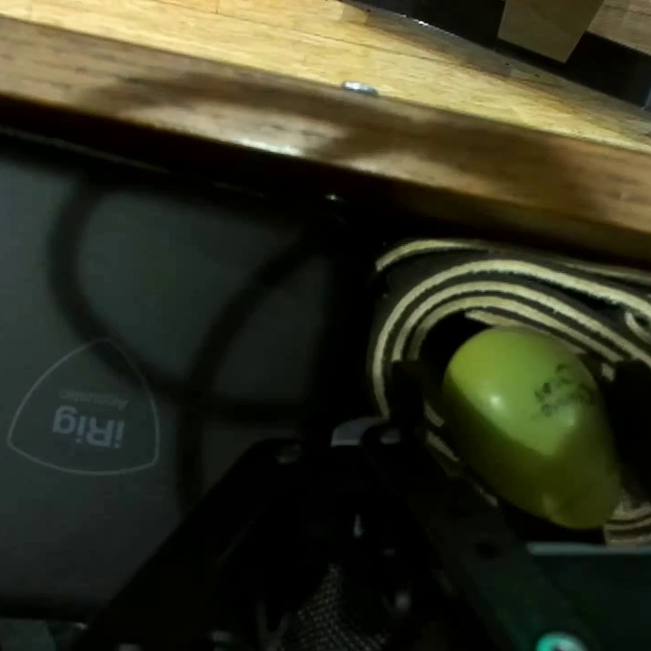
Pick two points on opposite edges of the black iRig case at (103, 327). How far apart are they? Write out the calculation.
True size ≈ 11.0 cm
Opposite edges: (43, 616), (137, 165)
Size in the image = sqrt((137 - 43)^2 + (616 - 165)^2) = 461 px
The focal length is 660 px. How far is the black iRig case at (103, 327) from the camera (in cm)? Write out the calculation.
Depth = focal length * true size / size in the image = 660 * 11.0 / 461 = 15.7 cm
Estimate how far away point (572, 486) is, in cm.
15.3
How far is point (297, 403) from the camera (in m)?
0.167
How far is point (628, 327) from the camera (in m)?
0.185
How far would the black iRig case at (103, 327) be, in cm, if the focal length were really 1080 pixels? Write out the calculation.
Depth = focal length * true size / size in the image = 1080 * 11.0 / 461 = 25.8 cm
